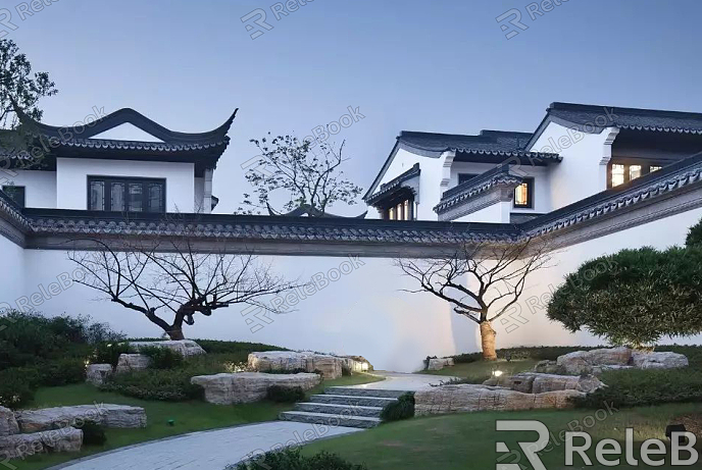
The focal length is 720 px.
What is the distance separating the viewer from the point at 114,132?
21.2m

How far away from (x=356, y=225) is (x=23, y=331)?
7.96 m

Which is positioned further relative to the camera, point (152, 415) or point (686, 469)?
point (152, 415)

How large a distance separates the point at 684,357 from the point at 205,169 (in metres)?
15.6

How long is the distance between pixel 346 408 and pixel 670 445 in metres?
5.54

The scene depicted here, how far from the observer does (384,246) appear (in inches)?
723

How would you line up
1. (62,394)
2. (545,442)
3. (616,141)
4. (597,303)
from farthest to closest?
1. (616,141)
2. (62,394)
3. (545,442)
4. (597,303)

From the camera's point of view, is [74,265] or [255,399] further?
[74,265]

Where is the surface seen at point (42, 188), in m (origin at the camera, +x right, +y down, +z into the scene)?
(-9.18, -1.40, 22.21)

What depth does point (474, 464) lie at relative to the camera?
6844 millimetres

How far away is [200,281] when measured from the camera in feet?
57.2

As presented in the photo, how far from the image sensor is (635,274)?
5.31 metres

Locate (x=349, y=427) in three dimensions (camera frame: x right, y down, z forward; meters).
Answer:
(-0.02, 2.87, 10.78)

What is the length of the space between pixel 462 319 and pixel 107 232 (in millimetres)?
8964

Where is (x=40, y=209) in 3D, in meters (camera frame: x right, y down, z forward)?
(-6.94, -0.57, 16.67)

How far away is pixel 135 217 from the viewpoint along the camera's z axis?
17.1 meters

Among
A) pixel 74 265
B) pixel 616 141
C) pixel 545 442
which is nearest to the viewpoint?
pixel 545 442

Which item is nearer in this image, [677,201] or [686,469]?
[686,469]

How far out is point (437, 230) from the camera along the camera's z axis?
1835cm

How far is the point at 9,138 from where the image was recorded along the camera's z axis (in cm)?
1888

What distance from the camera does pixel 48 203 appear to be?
22150 millimetres

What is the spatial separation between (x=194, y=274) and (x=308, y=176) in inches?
563

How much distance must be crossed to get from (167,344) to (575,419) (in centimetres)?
799
